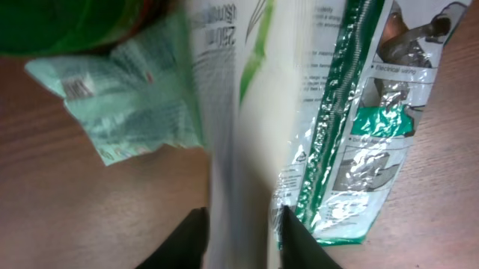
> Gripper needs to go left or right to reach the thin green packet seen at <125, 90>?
left
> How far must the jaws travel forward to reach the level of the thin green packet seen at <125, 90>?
2.5 inches in the pointing direction.
